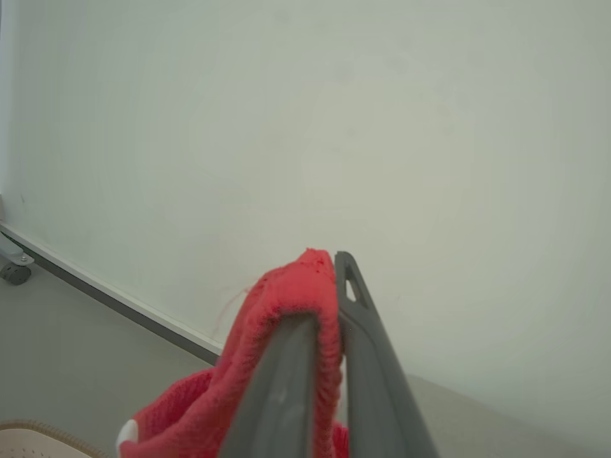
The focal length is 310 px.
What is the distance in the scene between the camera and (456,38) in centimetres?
46.9

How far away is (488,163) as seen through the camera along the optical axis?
484mm

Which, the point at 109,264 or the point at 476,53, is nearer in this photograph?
the point at 476,53

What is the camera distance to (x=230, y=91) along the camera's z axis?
2.088ft

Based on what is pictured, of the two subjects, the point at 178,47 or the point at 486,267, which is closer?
the point at 486,267

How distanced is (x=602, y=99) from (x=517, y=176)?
0.154m

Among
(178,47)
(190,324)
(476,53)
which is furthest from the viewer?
(190,324)

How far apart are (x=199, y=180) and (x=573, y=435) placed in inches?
35.92

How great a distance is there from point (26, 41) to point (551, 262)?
4.058 feet

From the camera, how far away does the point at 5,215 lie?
94.9 cm

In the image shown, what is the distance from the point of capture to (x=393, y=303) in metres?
0.584

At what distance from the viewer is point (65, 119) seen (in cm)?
80.4

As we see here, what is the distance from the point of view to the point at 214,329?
758 millimetres

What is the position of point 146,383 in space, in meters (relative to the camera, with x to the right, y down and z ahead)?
(-0.356, 0.347, 0.697)

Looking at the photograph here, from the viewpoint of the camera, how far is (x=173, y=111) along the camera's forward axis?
0.692 m

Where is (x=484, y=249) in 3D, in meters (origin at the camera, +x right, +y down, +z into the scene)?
(0.312, 0.035, 0.507)

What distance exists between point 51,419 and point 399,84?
0.868 meters

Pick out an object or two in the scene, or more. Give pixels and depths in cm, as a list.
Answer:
- basket [16,442]: 42.9 cm
